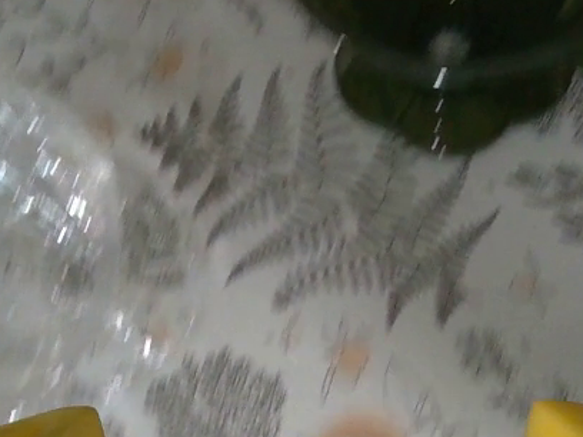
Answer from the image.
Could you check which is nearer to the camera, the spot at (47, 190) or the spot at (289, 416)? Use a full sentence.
Comparing the spot at (47, 190) and the spot at (289, 416), the smaller distance from the camera belongs to the spot at (289, 416).
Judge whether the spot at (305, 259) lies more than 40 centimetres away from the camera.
no
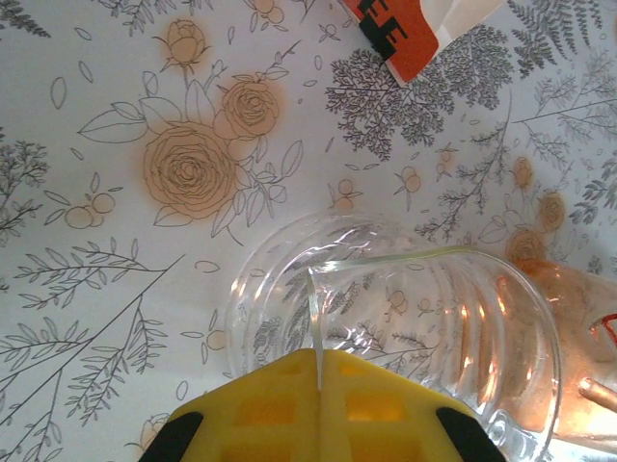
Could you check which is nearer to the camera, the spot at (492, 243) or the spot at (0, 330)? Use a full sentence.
Comparing the spot at (492, 243) and the spot at (0, 330), the smaller distance from the camera belongs to the spot at (0, 330).
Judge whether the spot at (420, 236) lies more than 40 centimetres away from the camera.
no
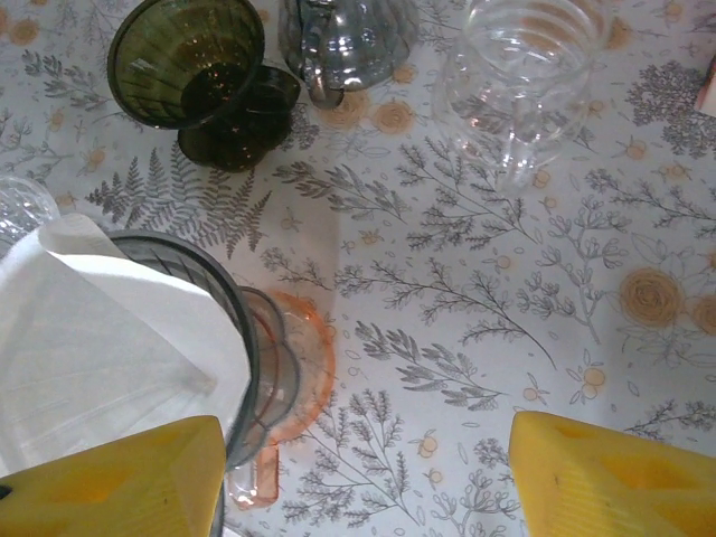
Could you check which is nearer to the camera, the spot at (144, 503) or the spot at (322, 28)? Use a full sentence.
Comparing the spot at (144, 503) and the spot at (322, 28), the smaller distance from the camera belongs to the spot at (144, 503).
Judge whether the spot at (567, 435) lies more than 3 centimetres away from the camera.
yes
